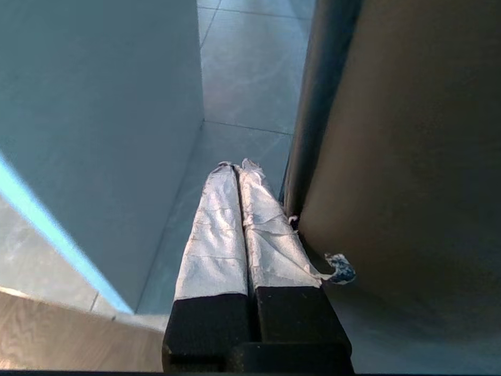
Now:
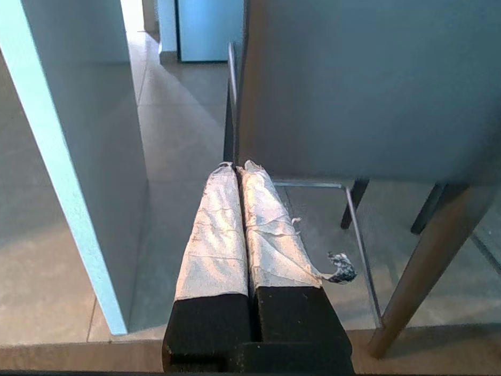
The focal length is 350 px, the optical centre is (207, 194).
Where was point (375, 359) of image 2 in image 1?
out of view
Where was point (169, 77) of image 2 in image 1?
out of view
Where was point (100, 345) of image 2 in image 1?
[102, 320]
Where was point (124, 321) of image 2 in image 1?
[128, 303]
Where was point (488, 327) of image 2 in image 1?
out of view
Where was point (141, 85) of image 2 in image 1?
out of view
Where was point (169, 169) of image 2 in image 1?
[233, 107]
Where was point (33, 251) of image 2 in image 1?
hidden
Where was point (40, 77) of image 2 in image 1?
out of view
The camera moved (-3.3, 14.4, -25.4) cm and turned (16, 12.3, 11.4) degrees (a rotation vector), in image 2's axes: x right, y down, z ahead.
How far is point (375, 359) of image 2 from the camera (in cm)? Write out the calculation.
Match in image 1: out of view, so can't triangulate
Depth ~ 81.8 cm
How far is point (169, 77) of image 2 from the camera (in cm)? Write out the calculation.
Match in image 1: out of view, so can't triangulate
Depth ~ 194.4 cm
